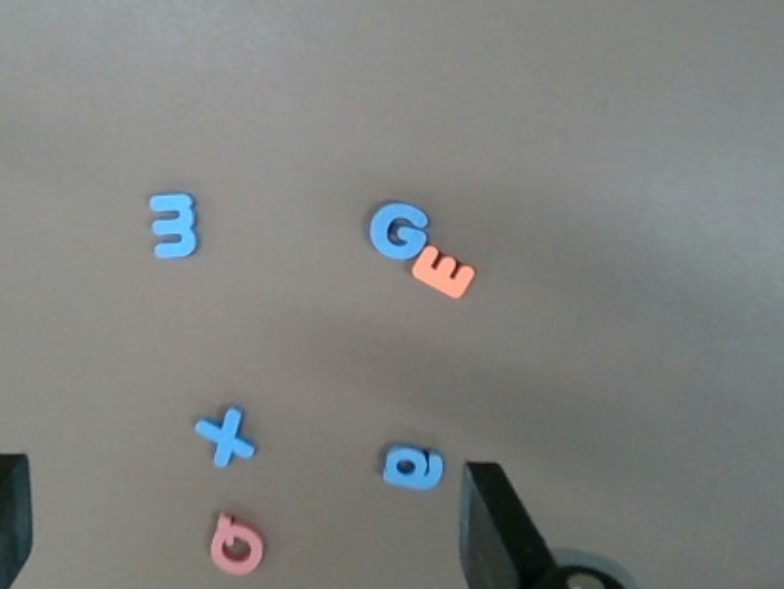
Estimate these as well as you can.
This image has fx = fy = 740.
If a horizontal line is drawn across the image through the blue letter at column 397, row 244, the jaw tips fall below it.
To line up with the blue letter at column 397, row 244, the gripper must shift right.
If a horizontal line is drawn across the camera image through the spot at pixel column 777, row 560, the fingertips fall above it.
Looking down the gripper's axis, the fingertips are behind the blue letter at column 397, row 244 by 263 mm.
